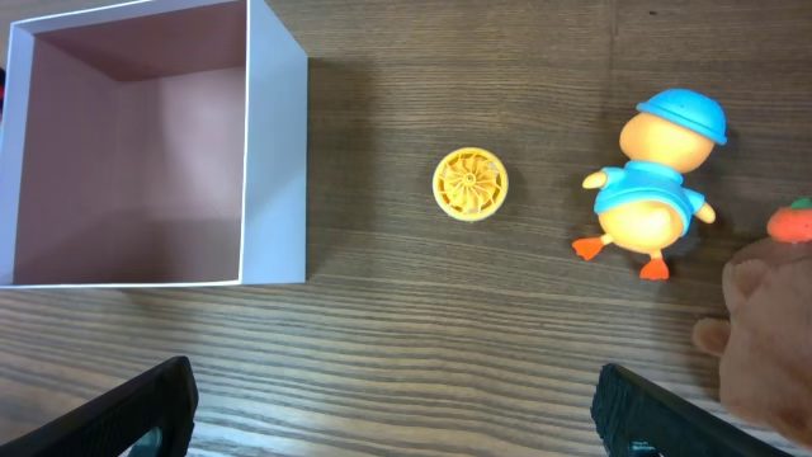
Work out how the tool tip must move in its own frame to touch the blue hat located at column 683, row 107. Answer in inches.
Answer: right 6.5 inches, up 1.4 inches, forward 7.1 inches
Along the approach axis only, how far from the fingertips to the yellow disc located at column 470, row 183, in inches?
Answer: 7.8 inches
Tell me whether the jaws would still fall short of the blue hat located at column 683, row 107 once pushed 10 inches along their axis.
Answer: no
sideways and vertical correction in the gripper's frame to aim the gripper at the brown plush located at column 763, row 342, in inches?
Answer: right 7.8 inches, down 3.1 inches
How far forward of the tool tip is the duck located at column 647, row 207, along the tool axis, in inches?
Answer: 6.0 inches
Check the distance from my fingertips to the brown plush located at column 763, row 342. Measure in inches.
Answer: 9.4 inches
